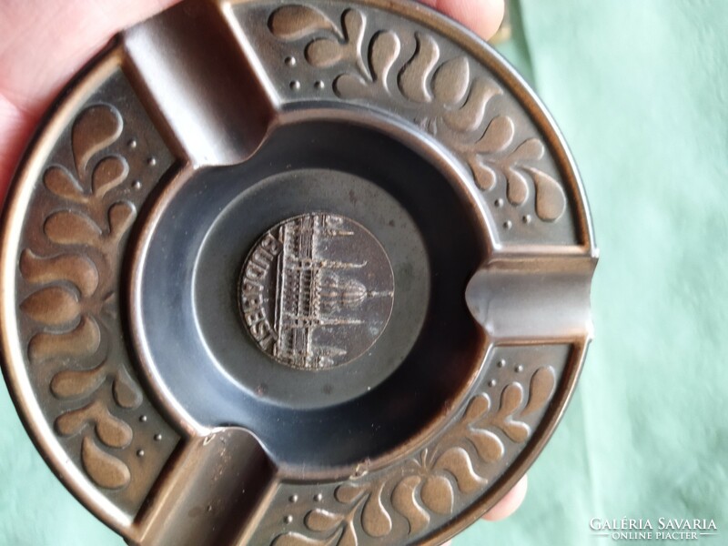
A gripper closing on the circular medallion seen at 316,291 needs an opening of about 3.0 centimetres.
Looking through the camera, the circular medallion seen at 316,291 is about 20.4 centimetres away.
